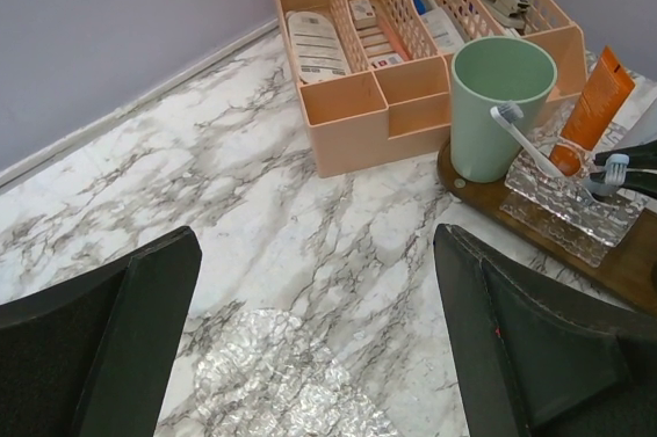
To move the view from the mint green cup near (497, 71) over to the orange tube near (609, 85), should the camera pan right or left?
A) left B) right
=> B
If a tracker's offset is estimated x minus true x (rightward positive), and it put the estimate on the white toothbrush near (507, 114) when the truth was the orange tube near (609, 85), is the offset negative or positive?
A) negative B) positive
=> A
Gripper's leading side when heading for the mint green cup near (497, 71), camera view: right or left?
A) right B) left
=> A
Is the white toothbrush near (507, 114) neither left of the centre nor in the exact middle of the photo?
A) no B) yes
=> B
